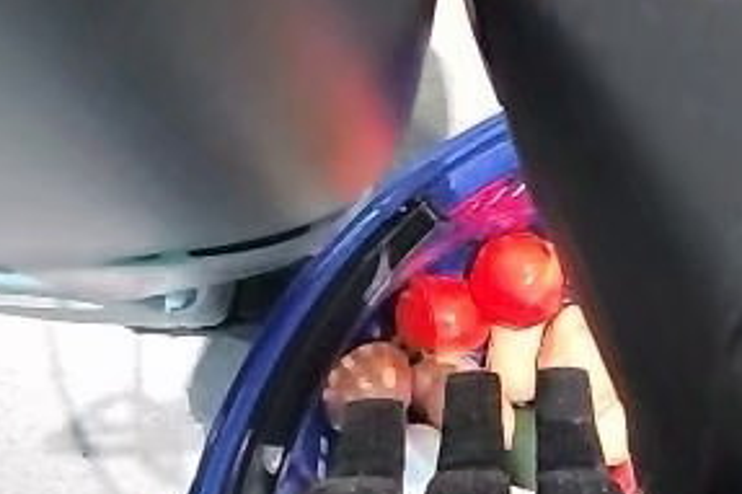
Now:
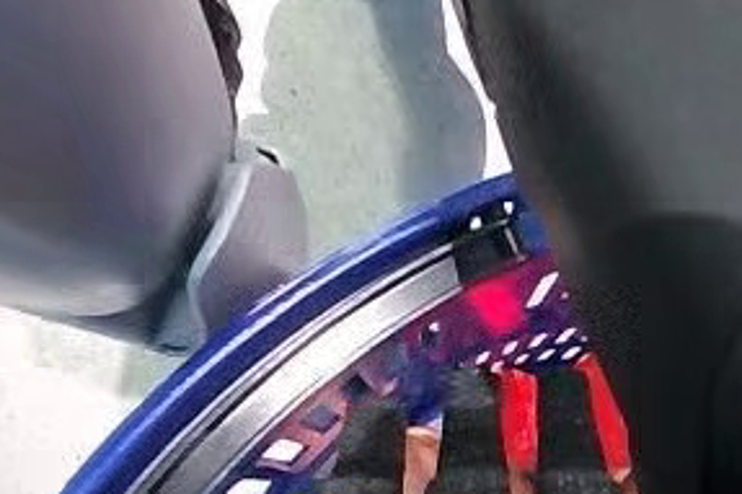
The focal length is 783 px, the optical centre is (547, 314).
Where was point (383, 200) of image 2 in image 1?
hidden
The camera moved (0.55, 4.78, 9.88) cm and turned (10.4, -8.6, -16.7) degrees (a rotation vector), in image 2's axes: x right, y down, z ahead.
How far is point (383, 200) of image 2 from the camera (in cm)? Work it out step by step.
Same point in image 1: hidden, so can't triangulate
Depth ≈ 53.2 cm
